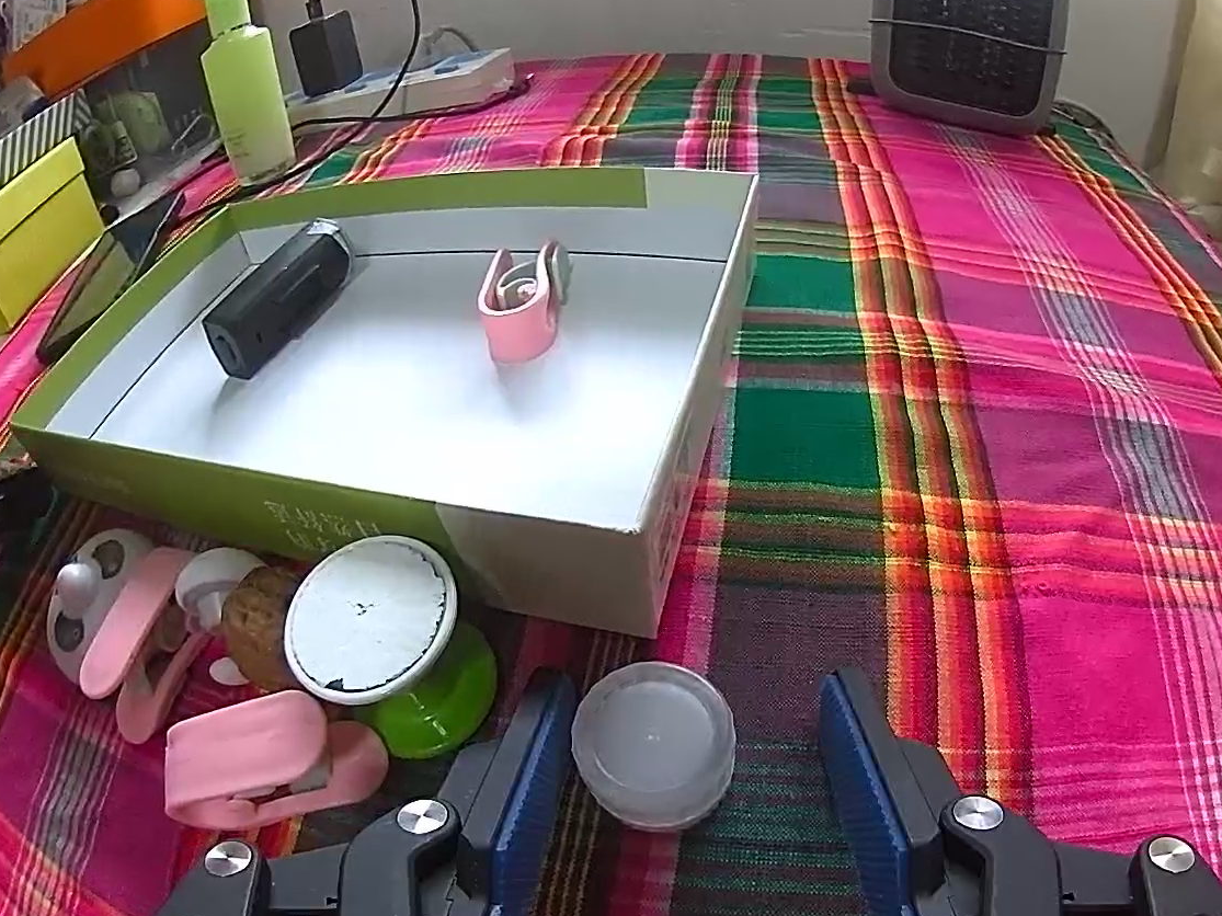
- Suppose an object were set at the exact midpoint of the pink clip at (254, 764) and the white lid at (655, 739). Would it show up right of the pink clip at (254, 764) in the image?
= yes
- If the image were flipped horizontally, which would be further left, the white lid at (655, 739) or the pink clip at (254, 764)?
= the white lid
